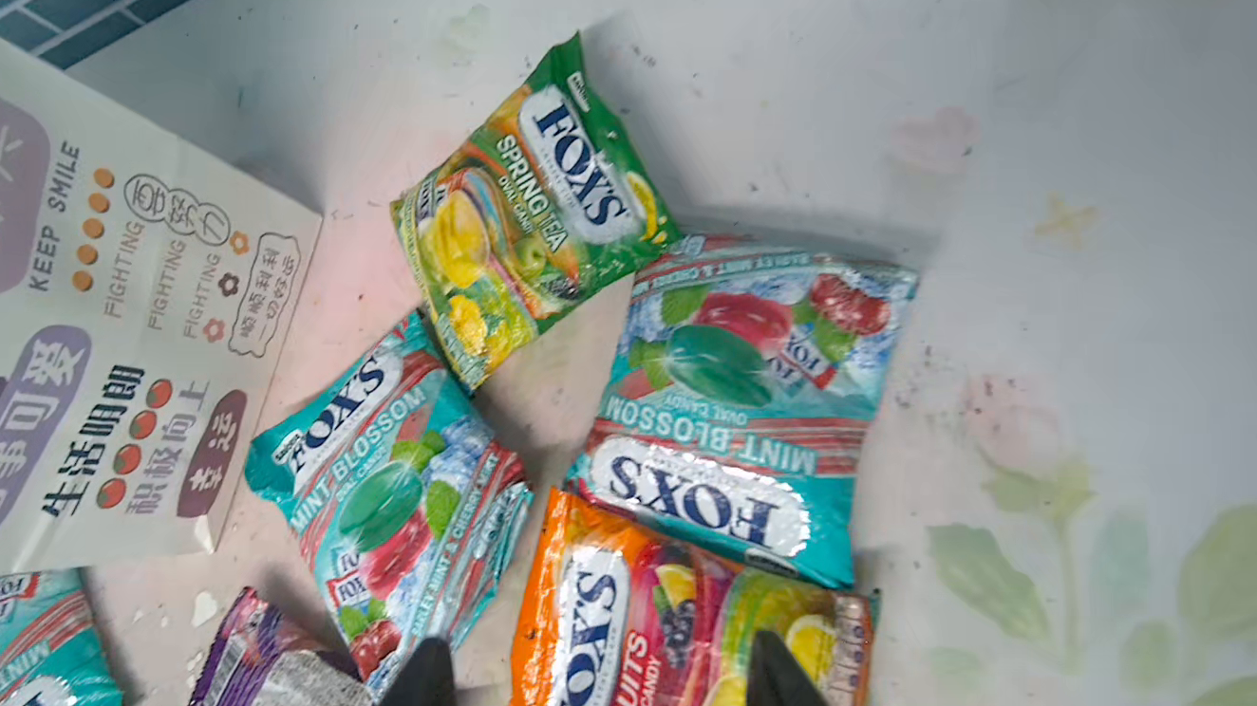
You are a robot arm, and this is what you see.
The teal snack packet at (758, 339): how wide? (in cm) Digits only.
11.7

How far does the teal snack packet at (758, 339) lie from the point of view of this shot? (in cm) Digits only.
29.1

